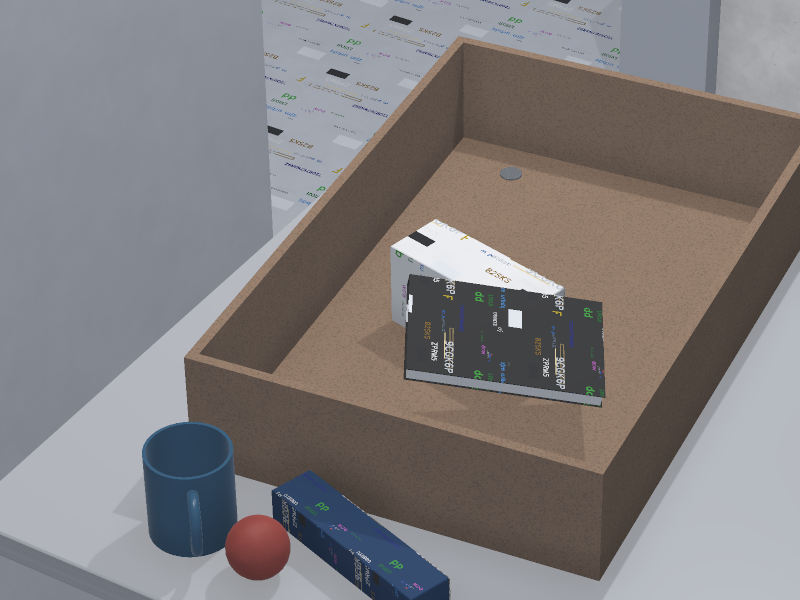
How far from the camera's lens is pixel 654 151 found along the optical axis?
296.2cm

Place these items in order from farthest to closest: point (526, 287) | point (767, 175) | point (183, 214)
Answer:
1. point (183, 214)
2. point (767, 175)
3. point (526, 287)

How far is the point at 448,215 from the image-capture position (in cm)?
294.2

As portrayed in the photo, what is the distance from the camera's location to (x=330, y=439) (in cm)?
254.2

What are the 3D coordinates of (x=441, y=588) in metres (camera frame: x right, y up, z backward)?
(0.035, -0.245, -2.449)

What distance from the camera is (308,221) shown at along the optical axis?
8.964ft

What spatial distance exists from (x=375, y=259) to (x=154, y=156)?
363 millimetres

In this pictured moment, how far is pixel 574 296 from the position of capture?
111.30 inches

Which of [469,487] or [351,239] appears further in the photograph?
[351,239]

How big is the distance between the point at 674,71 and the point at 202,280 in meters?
1.194

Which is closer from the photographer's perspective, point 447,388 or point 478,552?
point 478,552

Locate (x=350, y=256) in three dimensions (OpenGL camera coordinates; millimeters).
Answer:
(-49, 43, -2845)

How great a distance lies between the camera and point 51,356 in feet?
10.075

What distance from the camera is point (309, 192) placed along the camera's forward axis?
13.727ft

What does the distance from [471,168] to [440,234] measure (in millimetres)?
264

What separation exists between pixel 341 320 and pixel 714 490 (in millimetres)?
426

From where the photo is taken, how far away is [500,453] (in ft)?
8.081
